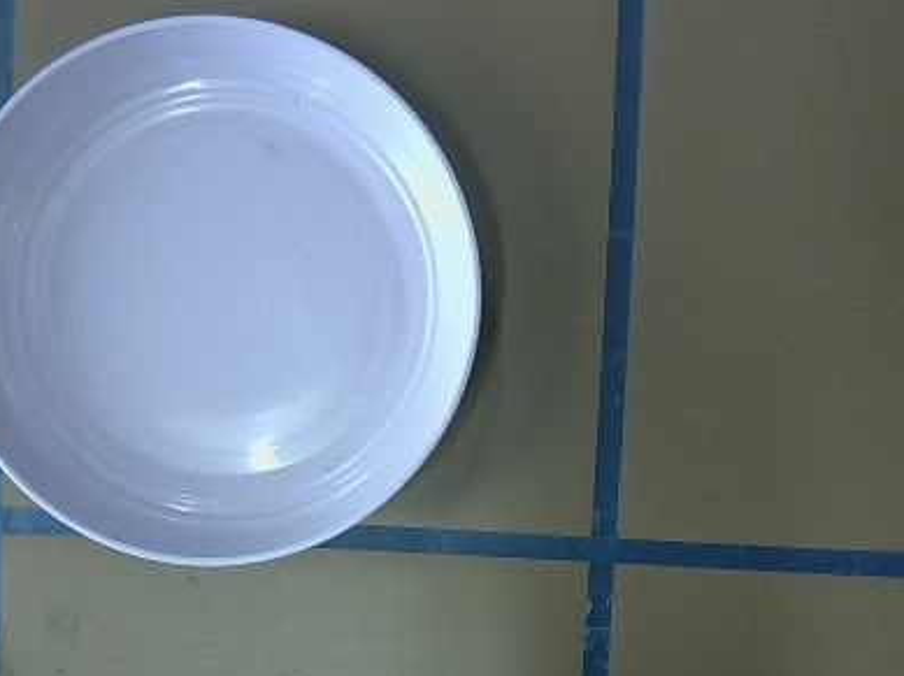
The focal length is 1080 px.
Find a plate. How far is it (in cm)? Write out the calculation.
Location: (210, 282)
Opposite edges: (207, 17), (207, 563)
Size in pixels = 563 - 17 = 546 px
Real size ≈ 19.6 cm
Distance from the camera = focal length × real size / size in pixels = 1080 × 19.6 / 546 = 38.8 cm
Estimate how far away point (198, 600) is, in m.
0.416
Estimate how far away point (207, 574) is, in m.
0.415
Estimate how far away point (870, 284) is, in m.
0.406
